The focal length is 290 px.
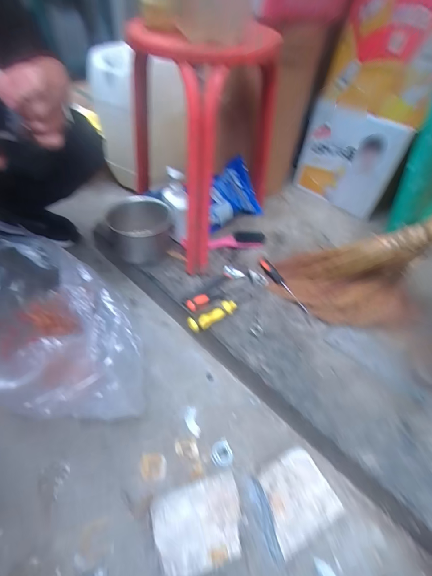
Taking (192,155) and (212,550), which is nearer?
(212,550)

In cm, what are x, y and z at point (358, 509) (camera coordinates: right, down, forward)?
(24.7, 38.4, 50.6)

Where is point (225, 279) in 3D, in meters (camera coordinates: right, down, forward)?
(0.022, -0.021, 0.719)

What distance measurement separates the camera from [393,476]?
18.25 inches

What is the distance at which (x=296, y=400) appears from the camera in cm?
54.4

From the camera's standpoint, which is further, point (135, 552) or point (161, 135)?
point (161, 135)

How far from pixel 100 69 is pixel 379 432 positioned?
1.104 meters

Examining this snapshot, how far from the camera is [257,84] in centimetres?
67.8

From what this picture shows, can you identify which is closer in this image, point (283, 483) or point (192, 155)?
point (283, 483)

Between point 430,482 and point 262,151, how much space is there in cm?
87.5

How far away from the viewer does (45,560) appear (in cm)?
44.0

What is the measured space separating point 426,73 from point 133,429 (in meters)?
0.932

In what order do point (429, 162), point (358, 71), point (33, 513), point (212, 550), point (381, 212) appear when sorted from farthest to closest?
point (381, 212) > point (358, 71) > point (429, 162) > point (33, 513) > point (212, 550)

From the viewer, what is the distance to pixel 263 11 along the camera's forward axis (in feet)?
2.029

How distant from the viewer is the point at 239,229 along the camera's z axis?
0.825 meters

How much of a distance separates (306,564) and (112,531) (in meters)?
0.308

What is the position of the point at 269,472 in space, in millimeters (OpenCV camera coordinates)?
(89, 308, 486)

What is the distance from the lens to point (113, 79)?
0.809 meters

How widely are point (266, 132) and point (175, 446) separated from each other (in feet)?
2.741

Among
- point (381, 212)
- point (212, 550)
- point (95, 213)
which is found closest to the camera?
point (212, 550)

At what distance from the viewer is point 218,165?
96.0 centimetres

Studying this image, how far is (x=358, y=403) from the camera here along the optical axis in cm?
54.6

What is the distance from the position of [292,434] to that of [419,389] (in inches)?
10.11
